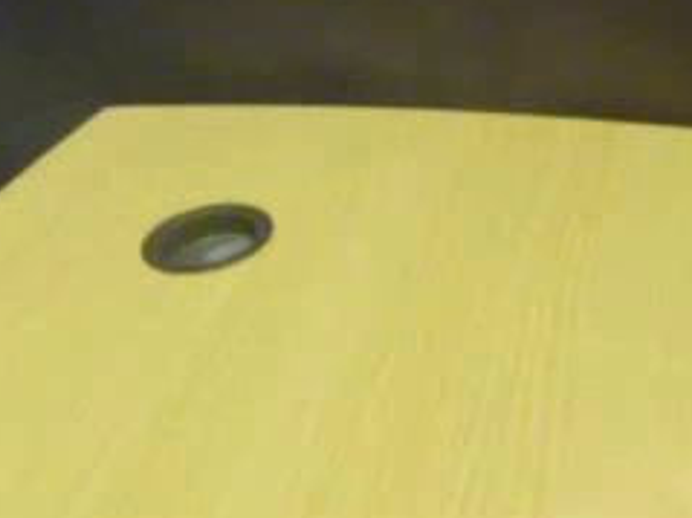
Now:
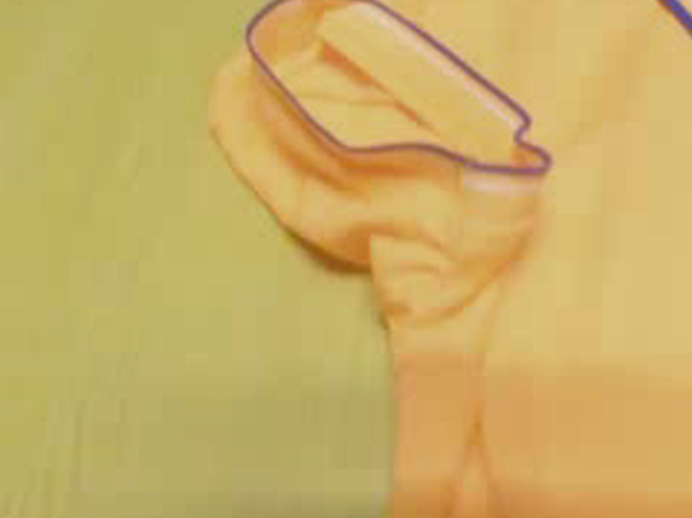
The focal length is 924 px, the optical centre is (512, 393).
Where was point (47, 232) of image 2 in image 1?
out of view
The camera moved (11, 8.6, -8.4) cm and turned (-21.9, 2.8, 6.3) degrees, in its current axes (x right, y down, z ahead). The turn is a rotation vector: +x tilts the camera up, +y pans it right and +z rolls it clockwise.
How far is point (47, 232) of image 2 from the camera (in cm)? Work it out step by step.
In image 1: out of view, so can't triangulate
Depth by eye ≈ 29.6 cm
